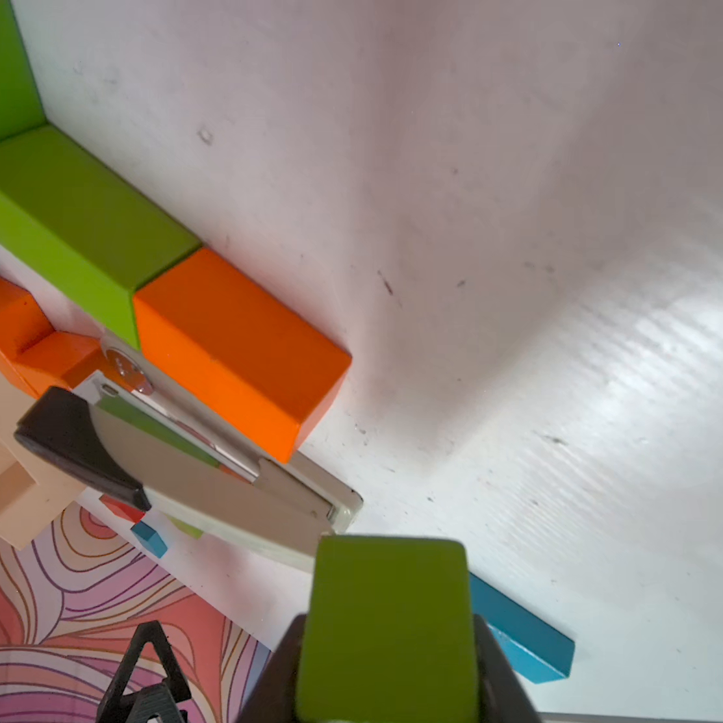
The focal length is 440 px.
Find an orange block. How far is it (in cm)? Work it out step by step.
Pixel: (232, 345)
Endpoints: (151, 282), (322, 415)
Size in pixels = sqrt((322 - 151)**2 + (415 - 282)**2) = 217 px
True size ~ 6.2 cm
Distance from the camera = focal length * true size / size in pixels = 440 * 6.2 / 217 = 12.6 cm
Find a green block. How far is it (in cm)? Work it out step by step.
Pixel: (388, 656)
Endpoints: (301, 649), (475, 656)
Size in pixels = sqrt((475 - 301)**2 + (656 - 649)**2) = 174 px
True size ~ 3.0 cm
Distance from the camera = focal length * true size / size in pixels = 440 * 3.0 / 174 = 7.6 cm
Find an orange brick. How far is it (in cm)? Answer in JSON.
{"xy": [67, 355], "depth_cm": 23.6}
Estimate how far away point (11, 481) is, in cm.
39.1
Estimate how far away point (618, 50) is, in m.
0.067
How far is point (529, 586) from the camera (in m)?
0.183
